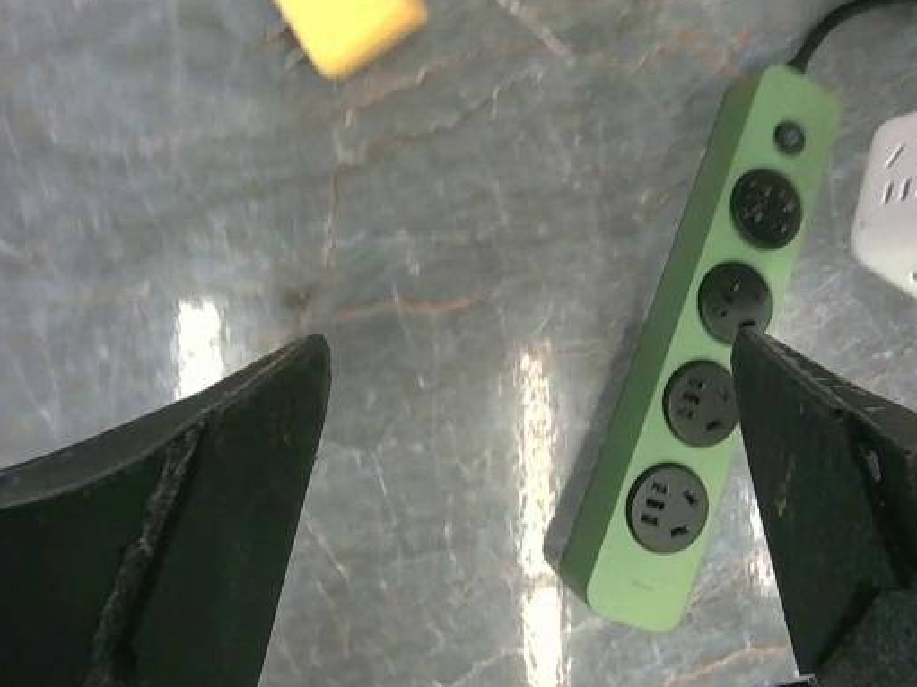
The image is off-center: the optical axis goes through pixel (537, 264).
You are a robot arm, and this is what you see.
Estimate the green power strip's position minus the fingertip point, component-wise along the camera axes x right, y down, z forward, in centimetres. (4.3, 8.8, 13.1)
